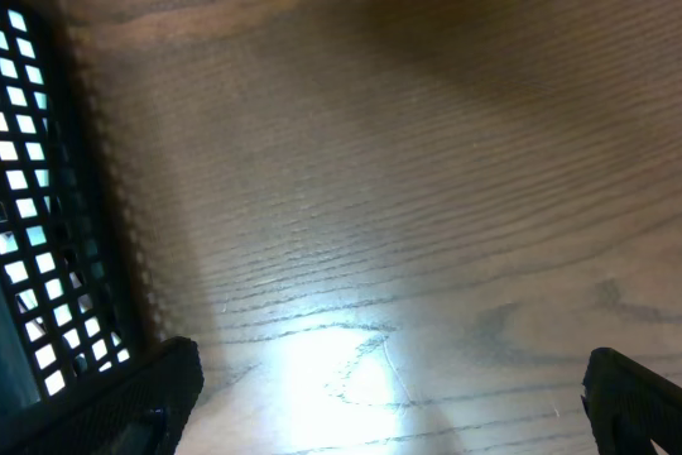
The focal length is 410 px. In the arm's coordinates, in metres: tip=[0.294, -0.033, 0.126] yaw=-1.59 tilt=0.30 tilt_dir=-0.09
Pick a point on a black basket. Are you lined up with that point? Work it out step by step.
Black basket: at (66, 330)
Spot straight below the gripper: (385, 255)
Error right in the image ~ -0.141 m
Error up in the image ~ -0.023 m
Image right, in the arm's axes = (cos(yaw), sin(yaw)) = (cos(-1.59), sin(-1.59)) = (-0.019, -1.000)
Image up, in the arm's axes = (-sin(yaw), cos(yaw)) = (1.000, -0.019)
Move = error right * image right + error up * image up = -0.141 * (-0.019, -1.000) + (-0.023) * (1.000, -0.019) = (-0.020, 0.141) m
Target = tip + move = (0.294, -0.033) + (-0.020, 0.141) = (0.274, 0.108) m
Distance to move = sqrt((-0.020)**2 + 0.141**2) = 0.142 m
Lined up (within 0.02 m)? 0.142 >= 0.02, so no
